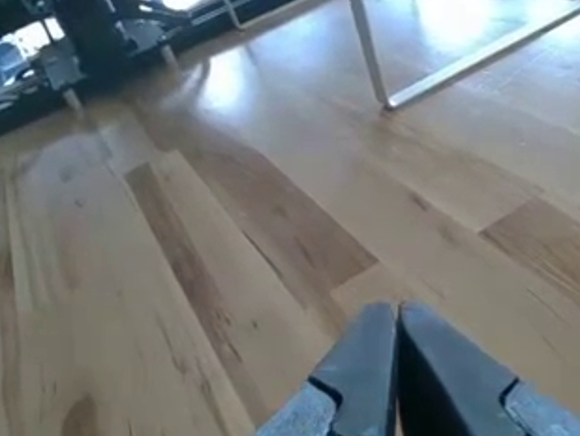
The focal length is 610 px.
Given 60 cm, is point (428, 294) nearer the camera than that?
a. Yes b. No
a. Yes
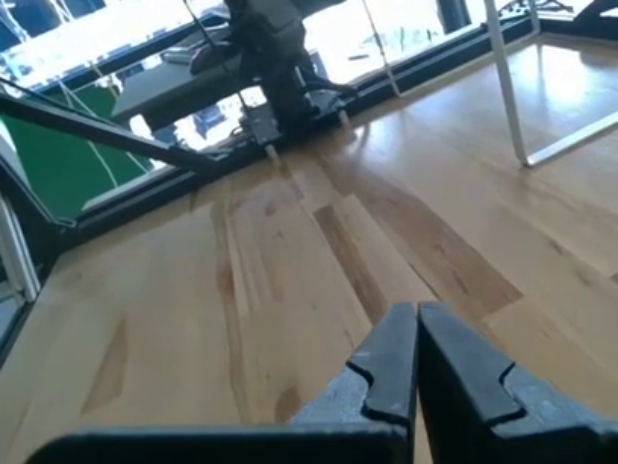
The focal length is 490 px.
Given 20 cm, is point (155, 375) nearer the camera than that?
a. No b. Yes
a. No
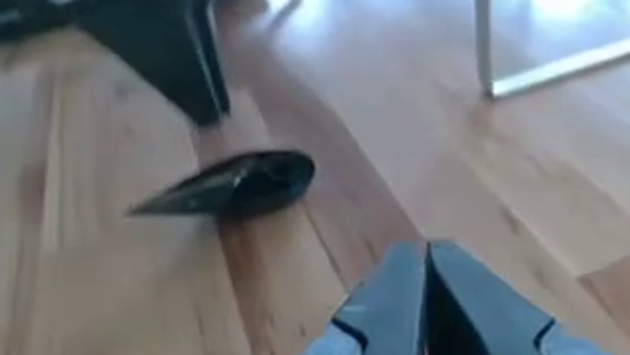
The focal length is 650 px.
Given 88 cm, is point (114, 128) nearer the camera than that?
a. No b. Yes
b. Yes
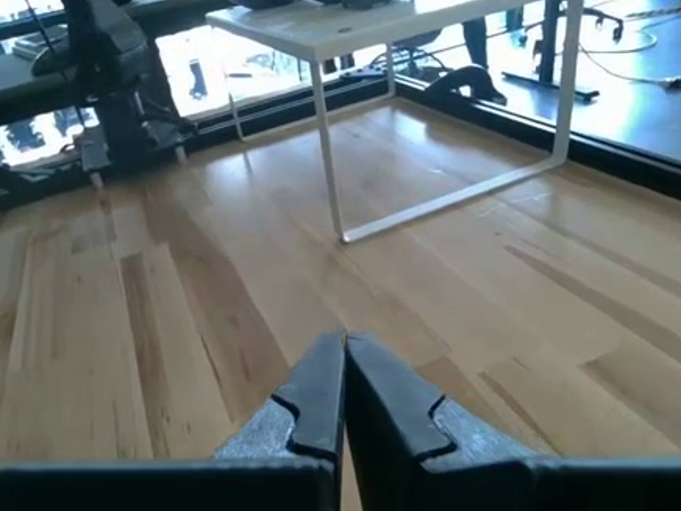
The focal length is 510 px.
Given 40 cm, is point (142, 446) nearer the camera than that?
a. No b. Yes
b. Yes
